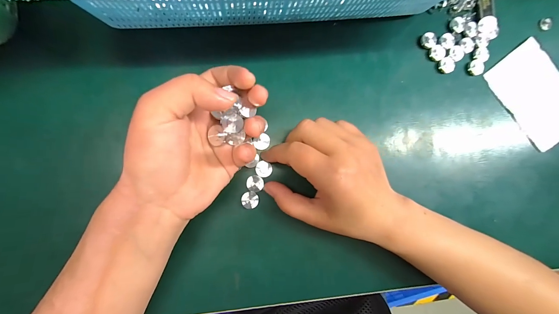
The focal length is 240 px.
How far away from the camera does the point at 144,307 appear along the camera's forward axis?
0.604 feet

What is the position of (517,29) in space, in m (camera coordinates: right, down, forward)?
(0.265, -0.142, 0.266)

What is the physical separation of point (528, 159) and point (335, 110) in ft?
0.700

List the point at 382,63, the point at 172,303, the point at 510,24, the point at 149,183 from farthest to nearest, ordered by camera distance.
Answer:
the point at 510,24 → the point at 382,63 → the point at 172,303 → the point at 149,183

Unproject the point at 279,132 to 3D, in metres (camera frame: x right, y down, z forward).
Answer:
(0.000, -0.023, 0.228)

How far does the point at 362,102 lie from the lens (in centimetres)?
24.0

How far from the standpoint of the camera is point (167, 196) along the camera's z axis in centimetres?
14.3

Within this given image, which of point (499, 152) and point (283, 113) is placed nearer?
point (283, 113)

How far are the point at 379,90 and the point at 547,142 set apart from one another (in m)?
0.191

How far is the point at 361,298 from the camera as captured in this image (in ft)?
0.933

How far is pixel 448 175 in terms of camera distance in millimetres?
242

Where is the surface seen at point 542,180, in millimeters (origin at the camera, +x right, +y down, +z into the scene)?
(282, 25, 257)

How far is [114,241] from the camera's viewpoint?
14.1 cm

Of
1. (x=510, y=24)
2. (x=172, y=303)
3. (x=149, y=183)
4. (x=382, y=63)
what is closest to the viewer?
(x=149, y=183)

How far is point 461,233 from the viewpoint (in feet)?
0.659

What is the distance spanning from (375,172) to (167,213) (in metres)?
0.155

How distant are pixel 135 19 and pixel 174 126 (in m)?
0.125

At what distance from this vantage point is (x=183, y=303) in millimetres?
211

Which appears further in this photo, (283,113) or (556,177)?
(556,177)

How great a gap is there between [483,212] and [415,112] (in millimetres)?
126

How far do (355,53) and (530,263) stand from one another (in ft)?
0.791

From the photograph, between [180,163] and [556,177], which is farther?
[556,177]

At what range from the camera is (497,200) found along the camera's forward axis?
0.246m
